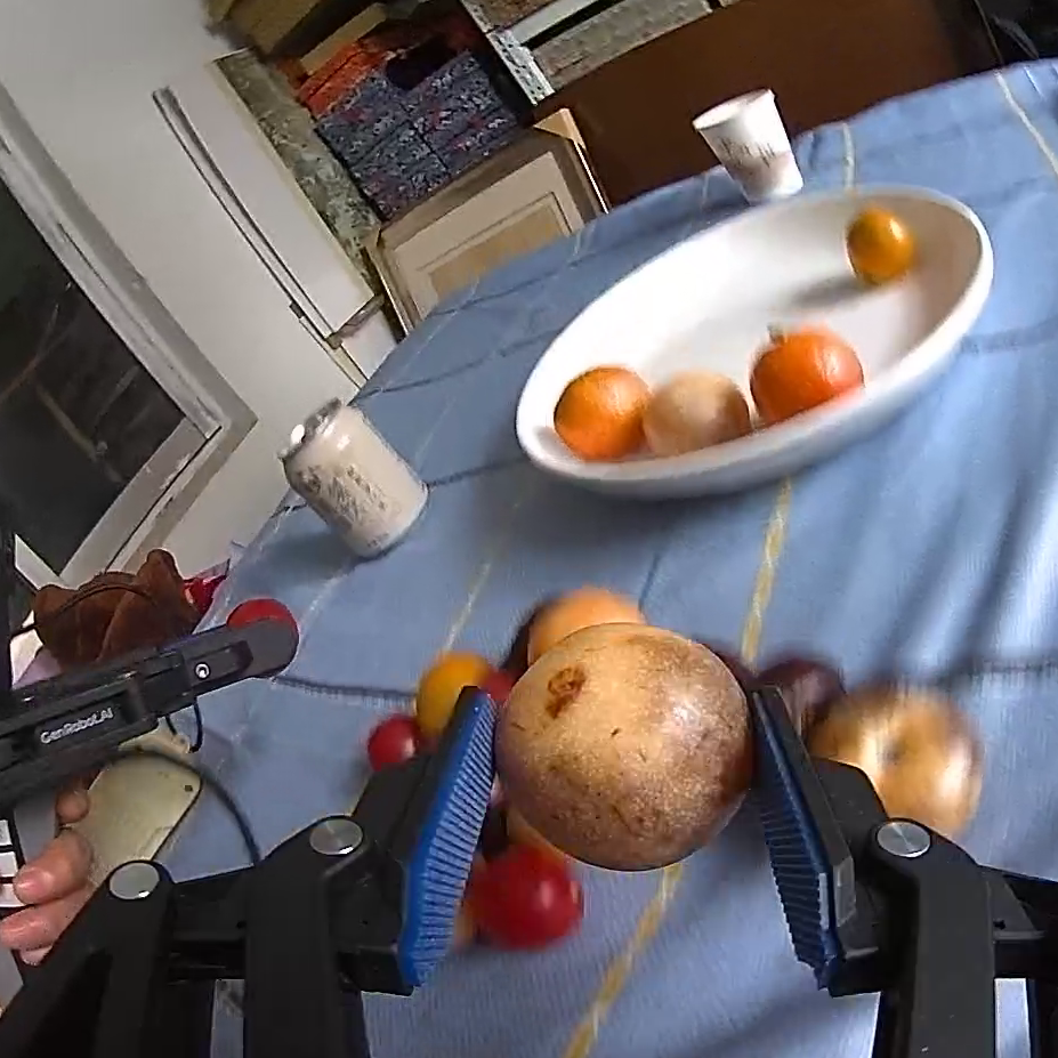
1. Taking horizontal pixel position as a number rising toward the right, does the red tomato at (526, 895) score lower than the brownish fruit at (913, 745)?
Yes
2. To push the brownish fruit at (913, 745) away from the brown round fruit at (621, 735), which side of the brownish fruit at (913, 745) does my hand go on, left or right, from the camera's view?
Left
3. Which image direction, left or right, takes a centred tool toward the white dish at (704, 303)?
Right
